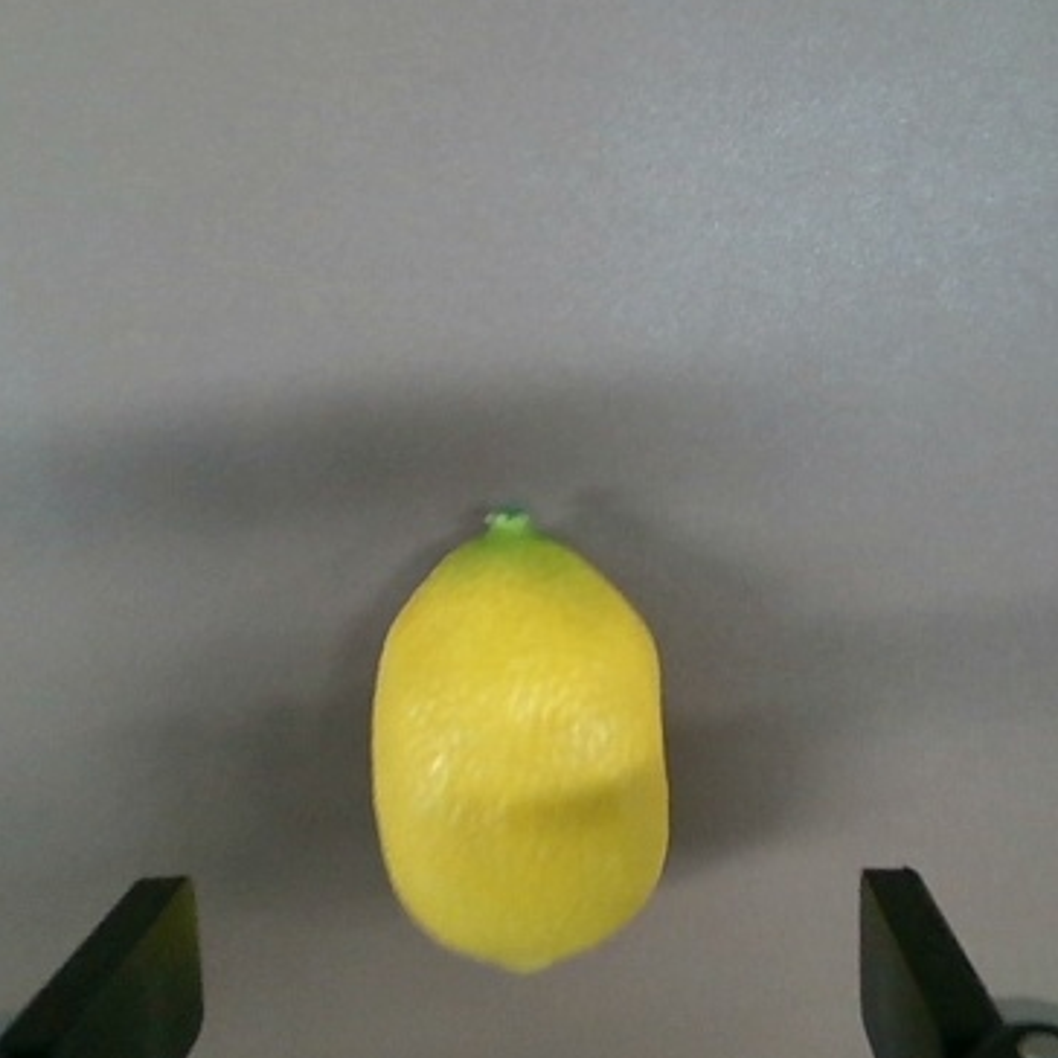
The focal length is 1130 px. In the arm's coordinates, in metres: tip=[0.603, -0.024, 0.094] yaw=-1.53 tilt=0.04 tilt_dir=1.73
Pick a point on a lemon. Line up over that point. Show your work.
Lemon: at (518, 699)
Spot straight below the gripper: (552, 780)
Gap right in the picture ≈ -0.006 m
Gap up in the picture ≈ 0.014 m
Picture right, in the arm's axes = (cos(yaw), sin(yaw)) = (cos(-1.53), sin(-1.53)) = (0.041, -0.999)
Picture up, in the arm's axes = (-sin(yaw), cos(yaw)) = (0.999, 0.041)
Move = gap right · picture right + gap up · picture up = -0.006 · (0.041, -0.999) + 0.014 · (0.999, 0.041) = (0.014, 0.007) m
Target = tip + move = (0.603, -0.024) + (0.014, 0.007) = (0.617, -0.017) m
Distance to move = √(0.014² + 0.007²) = 0.016 m
Lined up already (within 0.02 m)? 0.016 < 0.02, so yes
